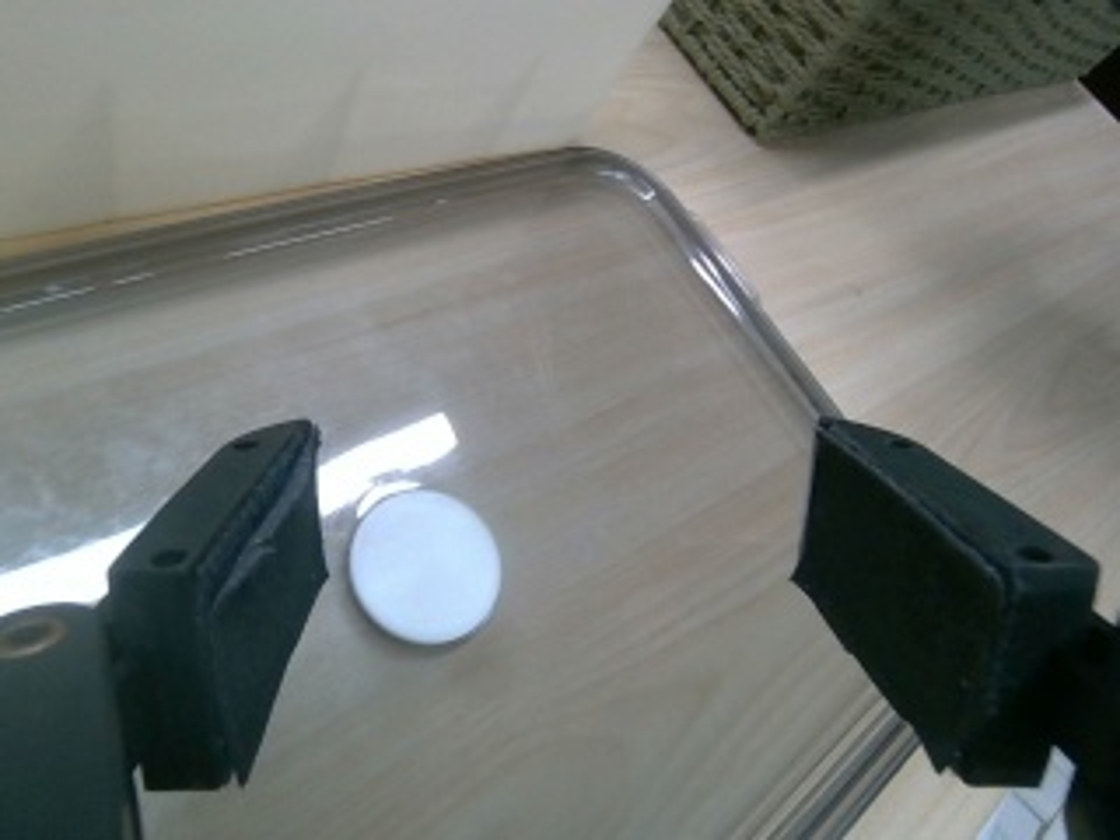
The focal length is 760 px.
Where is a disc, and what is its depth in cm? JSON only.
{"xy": [425, 565], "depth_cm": 17.1}
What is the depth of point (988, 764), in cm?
7.1
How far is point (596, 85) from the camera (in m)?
0.24
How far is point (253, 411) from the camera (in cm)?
17.8
